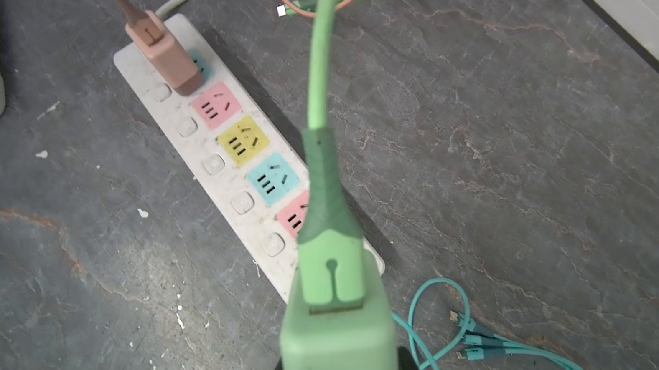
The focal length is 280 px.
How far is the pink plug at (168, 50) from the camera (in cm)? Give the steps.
True span ≈ 2.6 cm
Edges: (152, 64), (179, 42)
Span in the image = √((179 - 152)² + (64 - 42)²) = 35 px
Distance from the camera = focal length × true span / span in the image = 280 × 2.6 / 35 = 20.8 cm
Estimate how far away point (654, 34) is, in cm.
32.6
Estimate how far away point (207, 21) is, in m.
0.307
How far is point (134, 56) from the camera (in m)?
0.260
